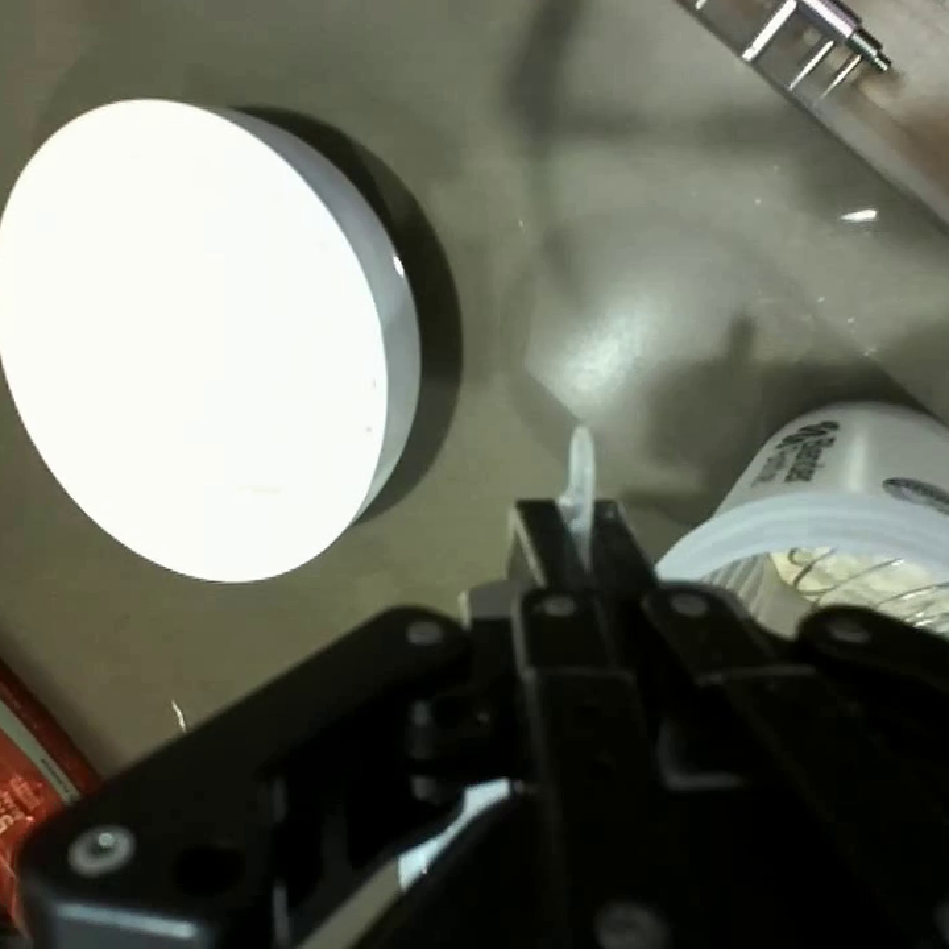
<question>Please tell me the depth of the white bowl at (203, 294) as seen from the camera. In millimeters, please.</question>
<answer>Maybe 324 mm.</answer>
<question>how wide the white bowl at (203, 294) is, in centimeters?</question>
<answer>Roughly 16.3 cm.</answer>
